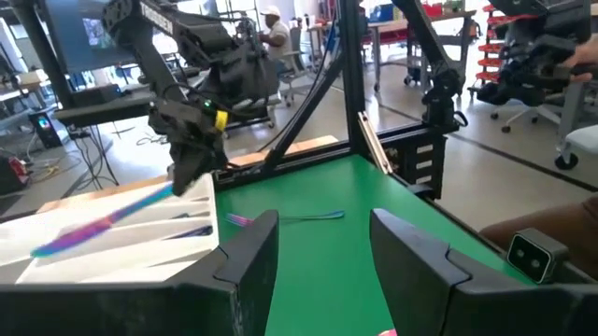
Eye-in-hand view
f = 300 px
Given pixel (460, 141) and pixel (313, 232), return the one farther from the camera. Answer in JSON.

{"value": "pixel (460, 141)"}

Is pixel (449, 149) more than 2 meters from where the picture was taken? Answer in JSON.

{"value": true}

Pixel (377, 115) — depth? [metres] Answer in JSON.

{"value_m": 3.42}

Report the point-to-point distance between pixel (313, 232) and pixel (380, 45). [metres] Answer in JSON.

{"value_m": 4.61}

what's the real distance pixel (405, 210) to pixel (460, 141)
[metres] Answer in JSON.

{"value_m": 2.47}

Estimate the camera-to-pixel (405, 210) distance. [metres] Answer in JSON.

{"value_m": 0.49}

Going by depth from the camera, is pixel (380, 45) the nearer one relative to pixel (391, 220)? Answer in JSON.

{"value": false}

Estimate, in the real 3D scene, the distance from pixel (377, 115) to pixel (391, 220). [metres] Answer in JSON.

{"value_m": 3.49}

